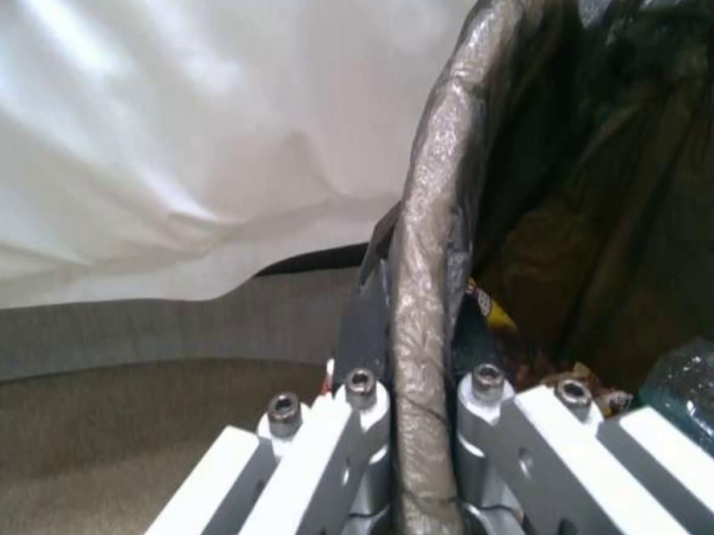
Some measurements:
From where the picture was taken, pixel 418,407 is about 9.5 centimetres away.
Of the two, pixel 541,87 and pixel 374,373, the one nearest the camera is pixel 374,373.
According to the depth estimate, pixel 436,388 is 9.7 centimetres from the camera.
